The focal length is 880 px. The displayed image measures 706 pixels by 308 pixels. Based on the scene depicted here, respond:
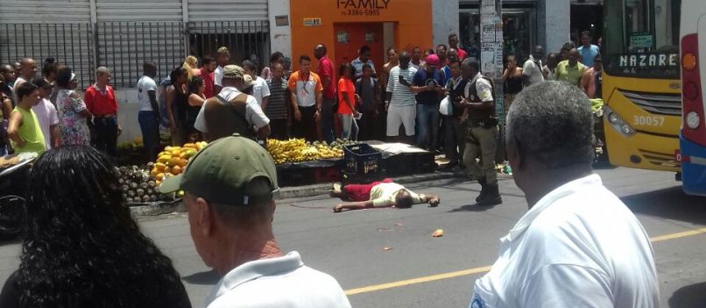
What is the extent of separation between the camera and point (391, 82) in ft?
50.7

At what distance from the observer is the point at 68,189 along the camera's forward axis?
257 centimetres

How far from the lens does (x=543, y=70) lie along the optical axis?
17406mm

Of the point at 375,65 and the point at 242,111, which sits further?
the point at 375,65

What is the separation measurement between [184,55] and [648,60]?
10.00 m

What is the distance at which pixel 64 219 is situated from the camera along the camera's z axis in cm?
252

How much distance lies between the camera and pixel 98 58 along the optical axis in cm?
1662

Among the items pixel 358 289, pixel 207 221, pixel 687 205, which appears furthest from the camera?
pixel 687 205

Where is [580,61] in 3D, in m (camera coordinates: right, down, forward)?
(4.47, -1.81, 17.23)

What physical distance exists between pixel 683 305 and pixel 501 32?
7872 millimetres

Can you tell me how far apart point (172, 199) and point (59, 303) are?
30.5ft

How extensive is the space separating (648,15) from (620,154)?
165cm

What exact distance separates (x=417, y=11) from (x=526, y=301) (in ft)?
57.6

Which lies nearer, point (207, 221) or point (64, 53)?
point (207, 221)

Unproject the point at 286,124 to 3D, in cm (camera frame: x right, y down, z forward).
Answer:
(-116, -52, 1532)

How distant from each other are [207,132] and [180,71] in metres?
4.79

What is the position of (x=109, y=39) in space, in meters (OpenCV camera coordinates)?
(-4.66, -2.19, 16.72)

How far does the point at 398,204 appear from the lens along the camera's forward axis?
36.2 ft

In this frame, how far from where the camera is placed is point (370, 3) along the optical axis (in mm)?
18734

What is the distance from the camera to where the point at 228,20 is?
1778cm

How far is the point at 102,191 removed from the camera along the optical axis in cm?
261

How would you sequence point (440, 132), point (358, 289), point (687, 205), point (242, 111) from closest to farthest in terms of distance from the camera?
point (358, 289) < point (242, 111) < point (687, 205) < point (440, 132)

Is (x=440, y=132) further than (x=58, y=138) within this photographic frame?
Yes
